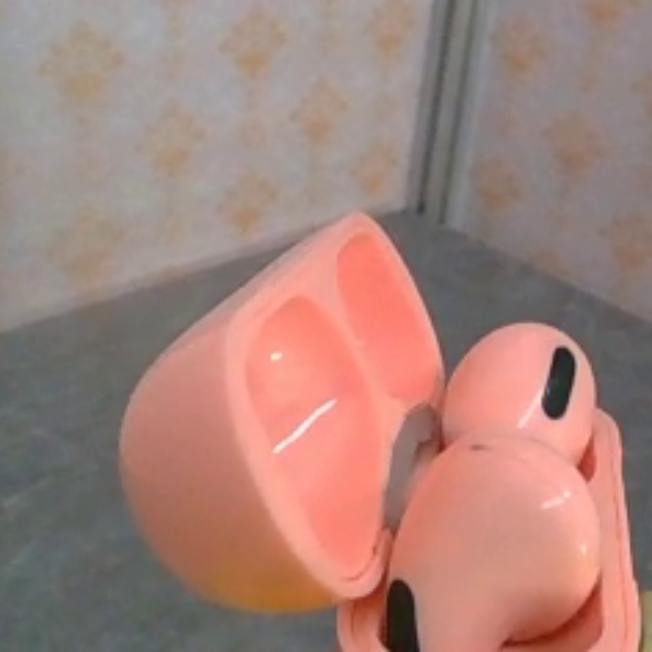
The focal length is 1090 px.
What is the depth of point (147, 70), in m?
0.719
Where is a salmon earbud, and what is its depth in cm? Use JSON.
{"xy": [498, 537], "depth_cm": 7.4}
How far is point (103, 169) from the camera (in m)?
0.719
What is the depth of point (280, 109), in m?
0.826
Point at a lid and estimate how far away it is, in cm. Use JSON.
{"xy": [214, 509], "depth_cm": 6.8}
